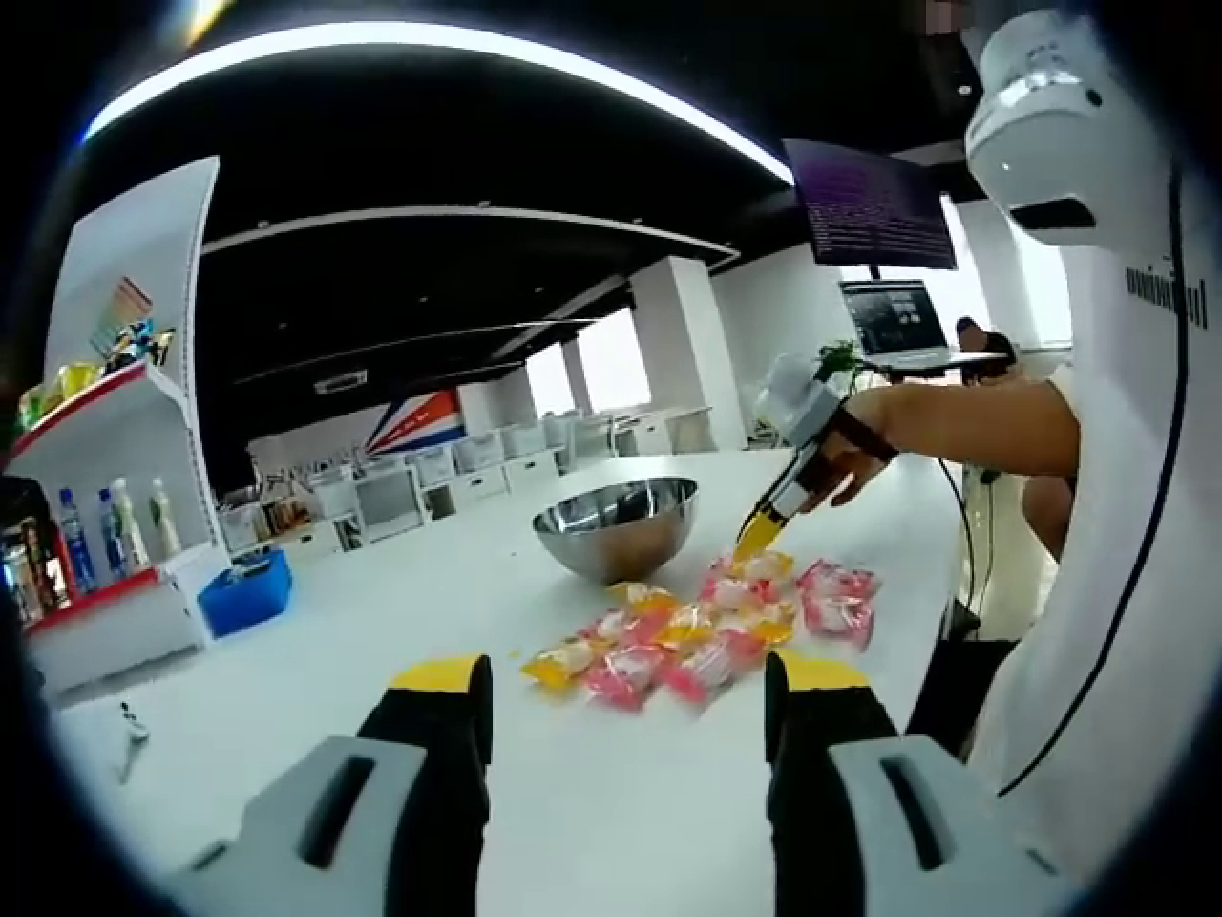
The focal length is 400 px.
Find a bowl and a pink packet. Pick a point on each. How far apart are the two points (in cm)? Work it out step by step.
Bowl: pixel (613, 533), depth ≈ 38.0 cm
Pink packet: pixel (621, 679), depth ≈ 25.2 cm
Difference across the image ≈ 8.3 cm
Depth difference = 38.0 - 25.2 = 12.8 cm
Distance = √(difference across the image² + depth difference²) = √(8.3² + 12.8²) = 15.3 cm
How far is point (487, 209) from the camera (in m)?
2.443
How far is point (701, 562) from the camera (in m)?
0.463
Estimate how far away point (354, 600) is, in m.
0.546
